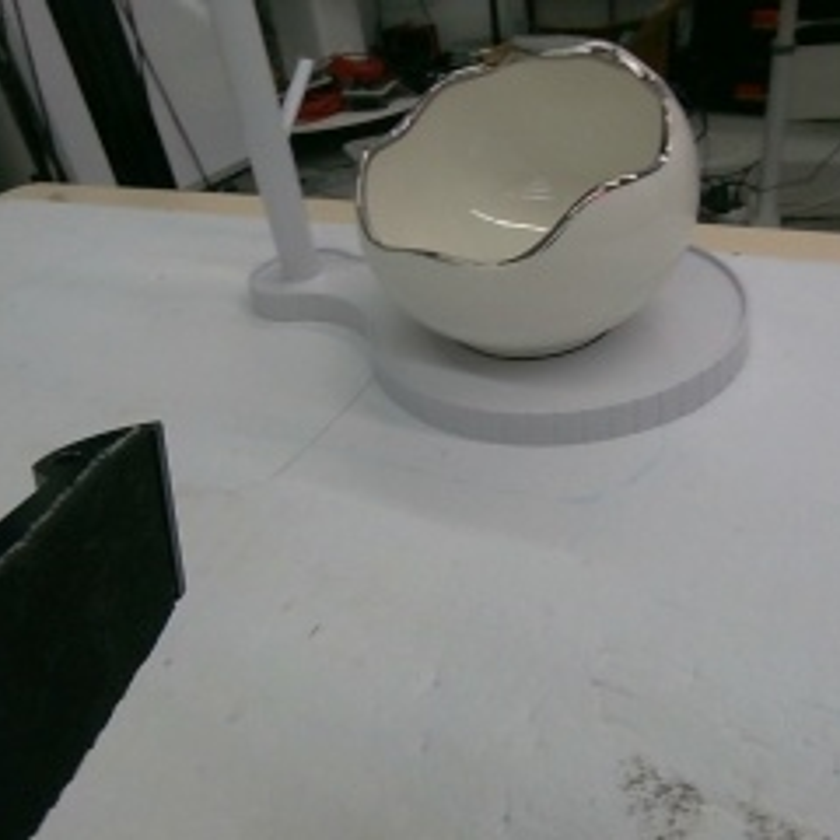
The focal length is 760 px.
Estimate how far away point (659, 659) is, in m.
0.207
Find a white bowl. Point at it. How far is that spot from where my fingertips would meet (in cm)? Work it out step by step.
Where the fingertips would meet: pixel (513, 477), depth ≈ 11.2 cm
White bowl: pixel (530, 180), depth ≈ 34.4 cm
Ahead = object depth - fingertip depth = 34.4 - 11.2 = 23.2 cm
Right of the fingertips ≈ 2.6 cm
Down from the fingertips ≈ -11.8 cm
Total distance = √(ahead² + right² + down²) = √(23.2² + 2.6² + (-11.8)²) = 26.2 cm
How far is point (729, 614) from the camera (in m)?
0.216
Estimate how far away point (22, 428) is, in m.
0.343
